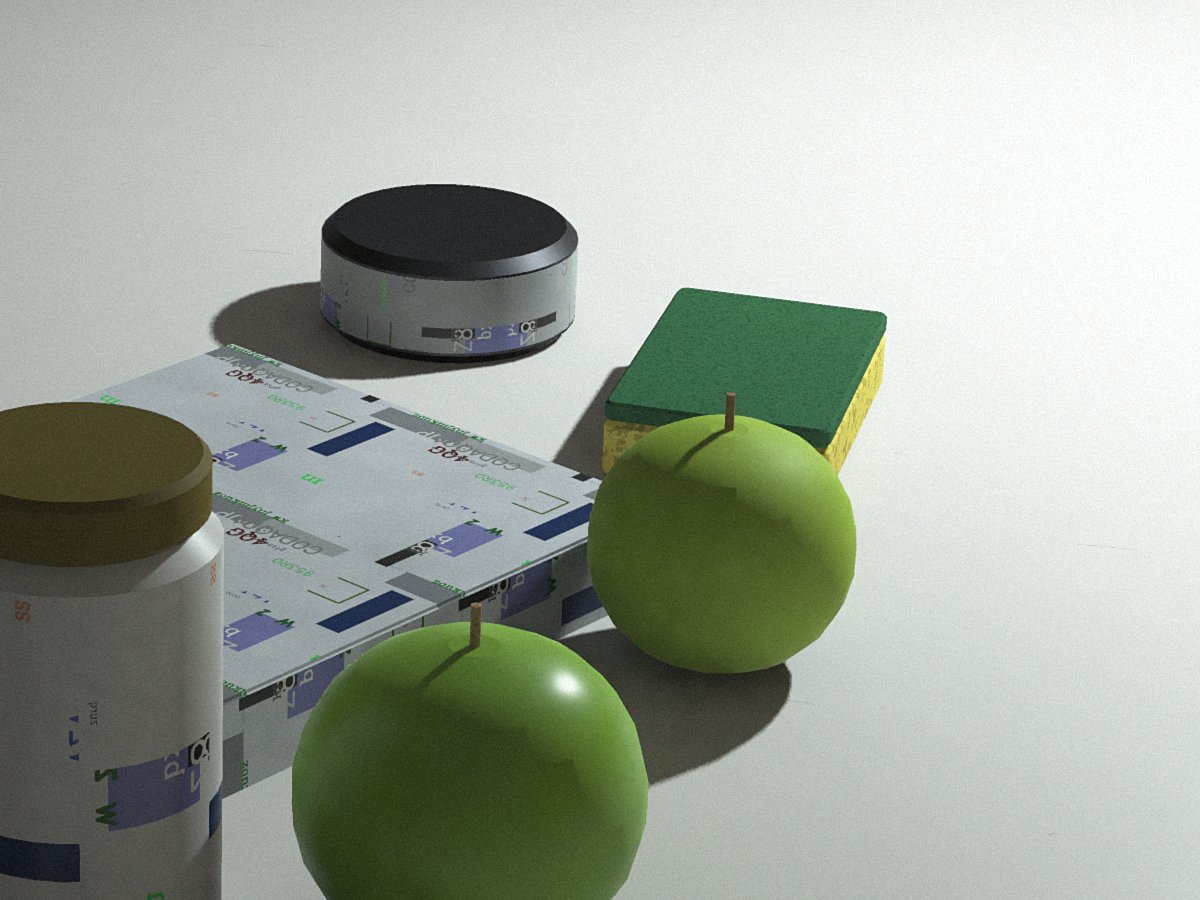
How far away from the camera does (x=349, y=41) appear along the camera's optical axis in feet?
5.088

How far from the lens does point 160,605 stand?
80.7 cm

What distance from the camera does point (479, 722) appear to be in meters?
0.839

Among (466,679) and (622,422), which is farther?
(622,422)

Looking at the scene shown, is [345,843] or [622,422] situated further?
[622,422]

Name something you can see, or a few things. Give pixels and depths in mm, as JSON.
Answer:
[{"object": "can", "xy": [448, 273], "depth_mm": 1211}]

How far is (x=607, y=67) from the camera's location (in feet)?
5.032

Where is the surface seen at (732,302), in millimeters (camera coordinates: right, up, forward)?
(43, 48, 1218)

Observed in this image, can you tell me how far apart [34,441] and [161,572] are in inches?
1.73

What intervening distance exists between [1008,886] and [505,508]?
0.665ft

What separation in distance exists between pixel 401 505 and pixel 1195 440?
28.2 cm

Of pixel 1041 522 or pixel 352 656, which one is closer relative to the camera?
pixel 352 656

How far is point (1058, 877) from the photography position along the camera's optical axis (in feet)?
3.047

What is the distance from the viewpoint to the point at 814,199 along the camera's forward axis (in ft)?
4.571

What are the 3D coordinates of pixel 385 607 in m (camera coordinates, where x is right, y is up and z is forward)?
(-0.056, -0.041, 0.991)

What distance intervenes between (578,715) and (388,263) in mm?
389

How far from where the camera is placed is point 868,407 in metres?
1.198

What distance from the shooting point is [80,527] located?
0.794 m
